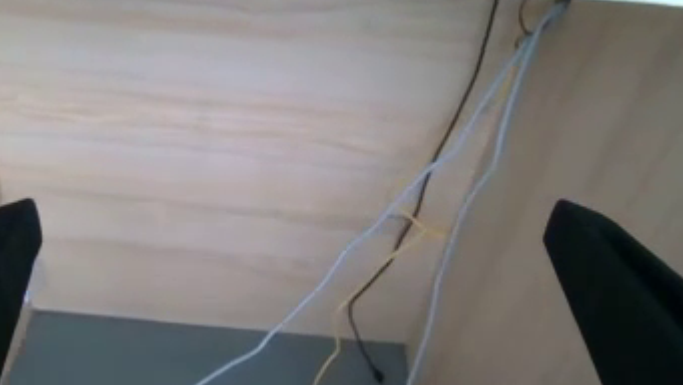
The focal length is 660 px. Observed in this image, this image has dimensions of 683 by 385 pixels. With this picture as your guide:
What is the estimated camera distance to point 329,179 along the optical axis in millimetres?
1079

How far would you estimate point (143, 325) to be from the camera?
1288 millimetres

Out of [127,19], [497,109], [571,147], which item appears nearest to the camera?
[571,147]

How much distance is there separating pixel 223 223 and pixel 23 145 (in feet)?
1.109

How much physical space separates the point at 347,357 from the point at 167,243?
41.3 centimetres

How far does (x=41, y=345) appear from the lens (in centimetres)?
122.4

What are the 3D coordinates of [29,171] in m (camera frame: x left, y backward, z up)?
(0.495, -1.048, 0.033)

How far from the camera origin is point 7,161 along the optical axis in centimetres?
103.3

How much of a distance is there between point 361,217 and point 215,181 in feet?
0.801

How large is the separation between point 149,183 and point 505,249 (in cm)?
54.2

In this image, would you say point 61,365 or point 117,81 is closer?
point 117,81

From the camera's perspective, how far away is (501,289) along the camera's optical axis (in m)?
0.931

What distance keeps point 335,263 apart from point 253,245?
14.6 centimetres

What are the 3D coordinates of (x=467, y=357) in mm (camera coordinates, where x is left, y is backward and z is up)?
(-180, -1020, -243)

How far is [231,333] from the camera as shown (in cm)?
130.7

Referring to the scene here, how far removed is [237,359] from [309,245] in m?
0.280

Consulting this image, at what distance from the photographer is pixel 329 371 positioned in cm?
128.2

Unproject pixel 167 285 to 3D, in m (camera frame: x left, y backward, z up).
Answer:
(0.322, -1.240, -0.174)

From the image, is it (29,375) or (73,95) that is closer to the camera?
(73,95)

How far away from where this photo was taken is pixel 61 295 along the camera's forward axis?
4.111 ft

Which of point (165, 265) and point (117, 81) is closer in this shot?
point (117, 81)

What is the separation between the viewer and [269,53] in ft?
3.048

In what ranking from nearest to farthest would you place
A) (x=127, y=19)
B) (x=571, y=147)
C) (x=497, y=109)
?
(x=571, y=147), (x=127, y=19), (x=497, y=109)
